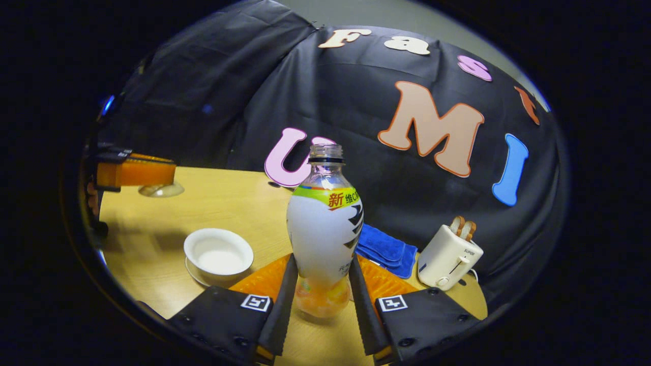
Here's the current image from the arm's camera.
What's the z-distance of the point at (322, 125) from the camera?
Close to 757 millimeters.
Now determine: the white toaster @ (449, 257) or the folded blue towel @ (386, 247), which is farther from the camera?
Probably the folded blue towel.
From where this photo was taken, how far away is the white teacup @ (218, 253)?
I'd say 203 millimeters.
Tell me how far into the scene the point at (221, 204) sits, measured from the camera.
It's roughly 401 millimeters from the lens.
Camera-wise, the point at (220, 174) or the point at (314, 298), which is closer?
That would be the point at (314, 298).
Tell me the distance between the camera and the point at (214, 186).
Depth: 476 millimeters.
